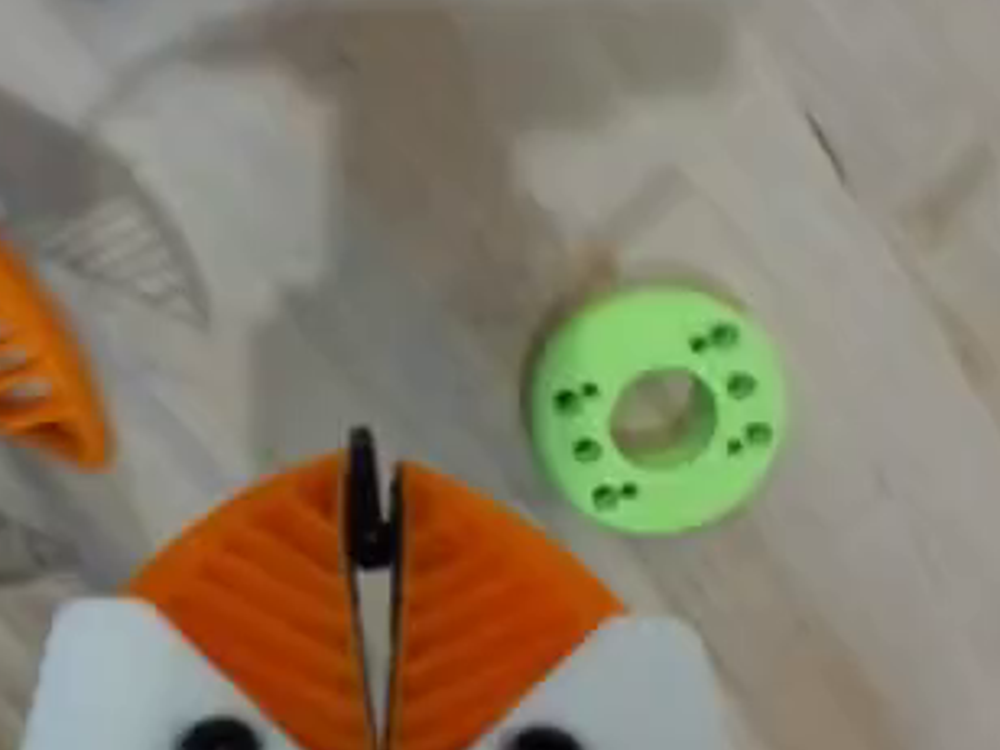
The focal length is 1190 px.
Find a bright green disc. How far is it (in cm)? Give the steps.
Pixel: (657, 488)
Opposite edges: (530, 409), (784, 409)
Size in the image = 784 - 530 = 254 px
Physical size ≈ 8.8 cm
Distance from the camera = focal length * physical size / size in the image = 1190 * 8.8 / 254 = 41.2 cm
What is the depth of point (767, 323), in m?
0.426
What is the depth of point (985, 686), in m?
0.476
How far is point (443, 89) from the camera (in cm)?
39.7
